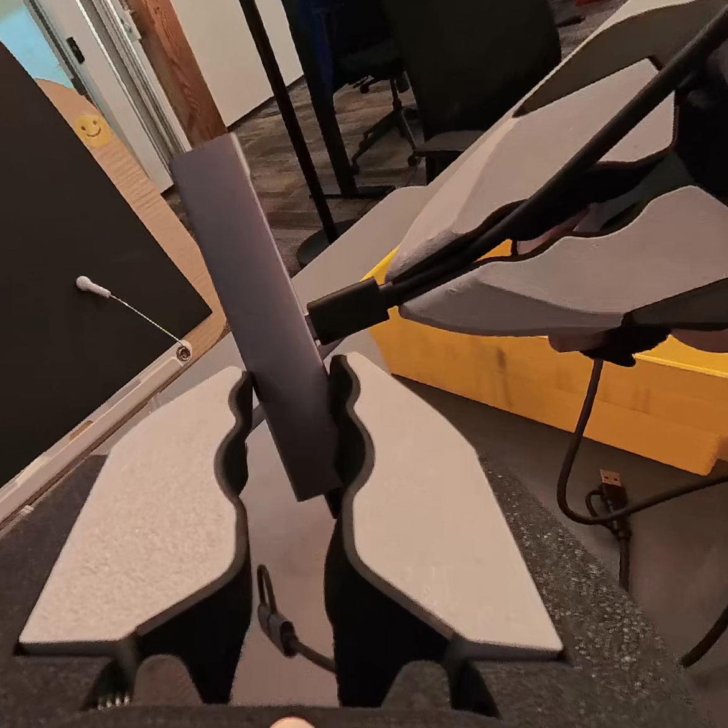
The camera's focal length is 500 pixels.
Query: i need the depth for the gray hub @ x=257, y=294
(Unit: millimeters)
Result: 135 millimeters
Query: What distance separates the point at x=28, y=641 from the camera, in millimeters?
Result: 54 millimeters
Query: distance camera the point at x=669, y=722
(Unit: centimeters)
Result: 6 centimeters
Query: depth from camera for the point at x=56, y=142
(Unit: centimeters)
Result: 36 centimeters
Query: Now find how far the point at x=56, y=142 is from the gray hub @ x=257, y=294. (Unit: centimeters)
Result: 33 centimeters
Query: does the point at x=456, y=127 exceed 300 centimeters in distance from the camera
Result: no
